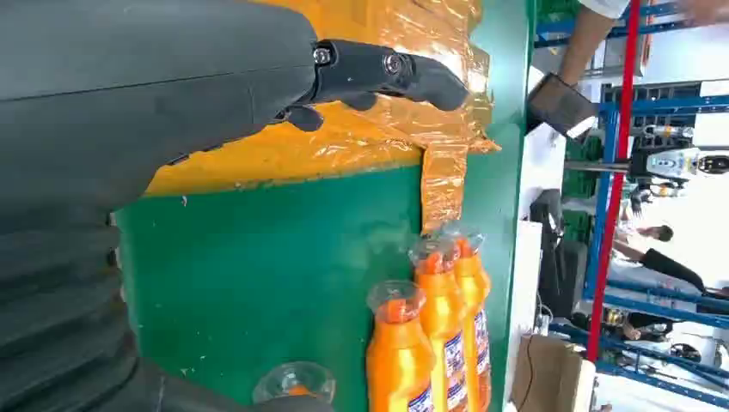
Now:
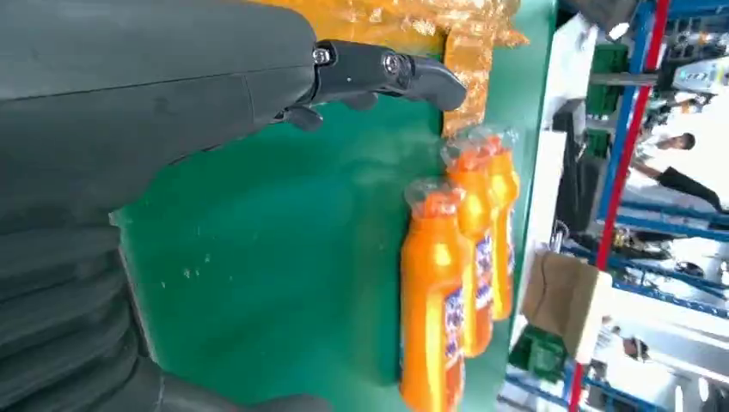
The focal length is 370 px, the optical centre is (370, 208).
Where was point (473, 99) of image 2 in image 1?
[450, 200]
